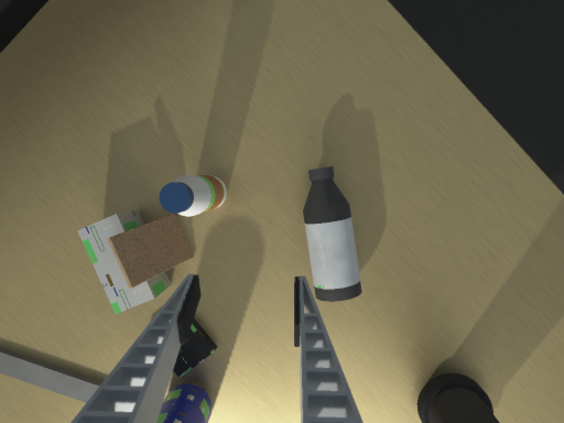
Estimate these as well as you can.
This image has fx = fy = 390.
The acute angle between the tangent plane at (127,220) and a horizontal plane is 90 deg.
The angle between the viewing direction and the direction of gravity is 6 deg.
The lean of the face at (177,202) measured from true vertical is 90 deg.
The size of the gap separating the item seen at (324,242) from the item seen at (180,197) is 0.101m.
